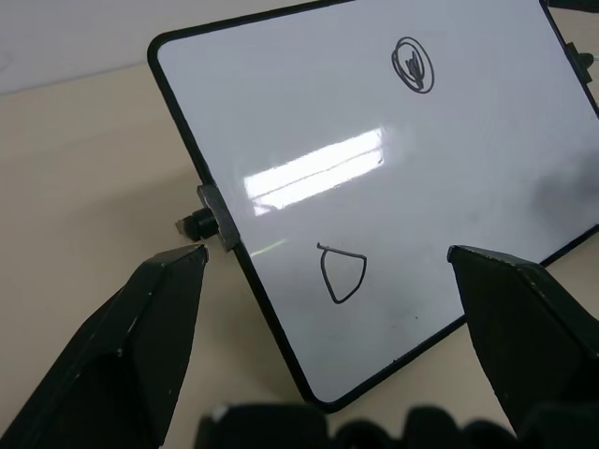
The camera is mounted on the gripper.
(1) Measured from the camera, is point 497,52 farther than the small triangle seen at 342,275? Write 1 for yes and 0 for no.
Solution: 1
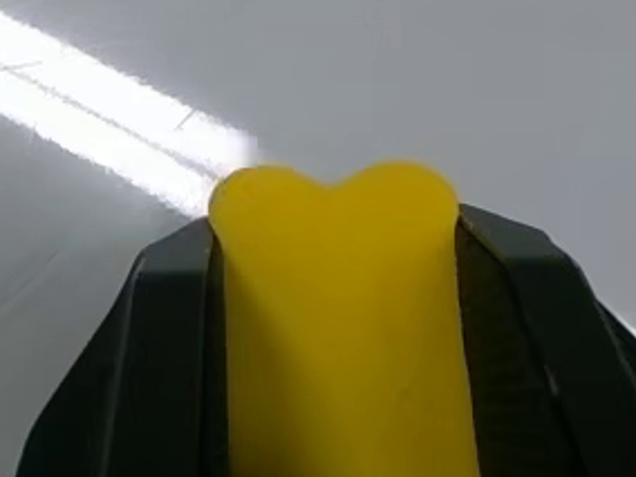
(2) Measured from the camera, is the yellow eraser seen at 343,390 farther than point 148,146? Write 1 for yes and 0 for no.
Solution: 0
